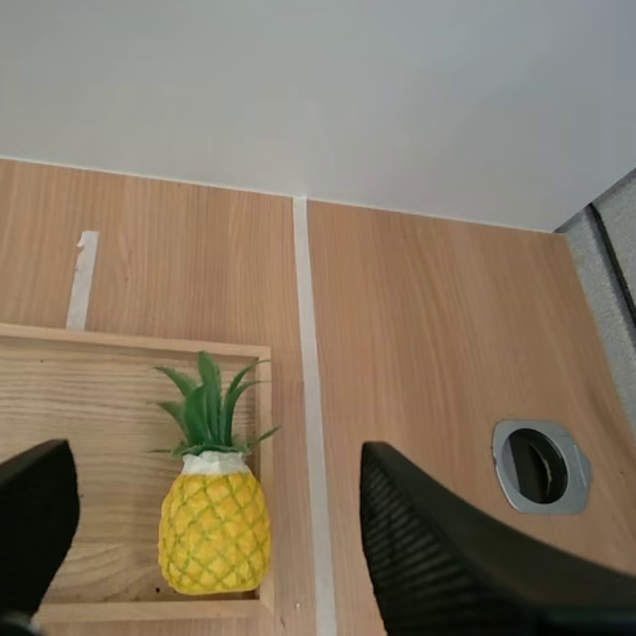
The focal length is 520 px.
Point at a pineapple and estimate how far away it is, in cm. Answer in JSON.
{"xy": [215, 520], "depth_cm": 25.3}
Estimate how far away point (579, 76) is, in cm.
33.1
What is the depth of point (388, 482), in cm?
9.4
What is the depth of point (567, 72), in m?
0.327
